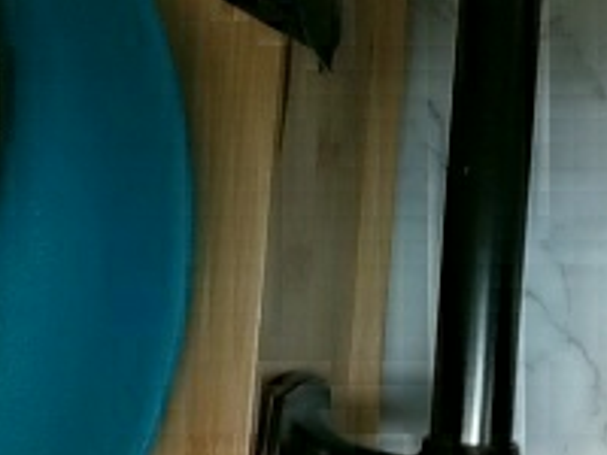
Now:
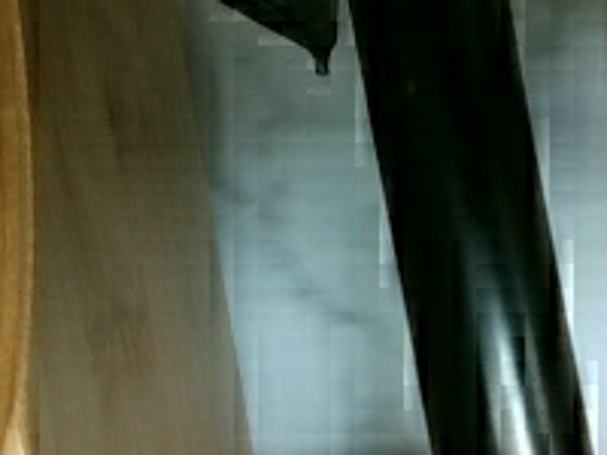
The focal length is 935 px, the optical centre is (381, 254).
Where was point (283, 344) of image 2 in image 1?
hidden
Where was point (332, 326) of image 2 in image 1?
hidden
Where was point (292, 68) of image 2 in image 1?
hidden
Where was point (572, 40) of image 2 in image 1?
out of view
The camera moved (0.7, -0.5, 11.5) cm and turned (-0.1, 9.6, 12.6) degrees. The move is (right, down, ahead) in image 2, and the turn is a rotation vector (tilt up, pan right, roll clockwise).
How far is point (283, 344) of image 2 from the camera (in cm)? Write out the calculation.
Same point in image 1: hidden, so can't triangulate
Depth by eye ≈ 21.4 cm
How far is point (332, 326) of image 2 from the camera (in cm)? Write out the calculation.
Same point in image 1: hidden, so can't triangulate
Depth by eye ≈ 21.3 cm
